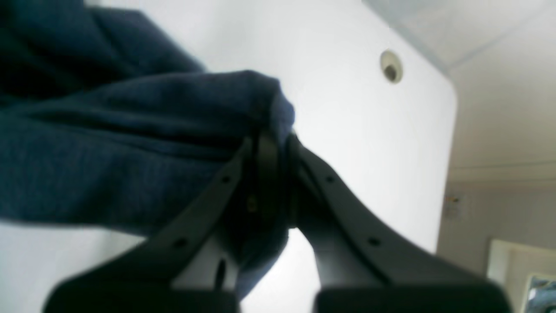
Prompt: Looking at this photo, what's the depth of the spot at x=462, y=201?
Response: The spot at x=462, y=201 sits about 133.2 cm away.

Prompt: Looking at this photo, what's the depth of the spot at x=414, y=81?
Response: The spot at x=414, y=81 sits about 47.0 cm away.

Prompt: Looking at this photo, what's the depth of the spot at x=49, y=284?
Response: The spot at x=49, y=284 sits about 20.7 cm away.

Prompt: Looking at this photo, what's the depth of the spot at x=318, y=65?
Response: The spot at x=318, y=65 sits about 36.4 cm away.

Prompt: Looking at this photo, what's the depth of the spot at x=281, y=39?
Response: The spot at x=281, y=39 sits about 34.0 cm away.

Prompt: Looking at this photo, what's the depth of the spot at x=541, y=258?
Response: The spot at x=541, y=258 sits about 103.5 cm away.

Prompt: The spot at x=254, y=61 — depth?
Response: It's roughly 31.7 cm from the lens.

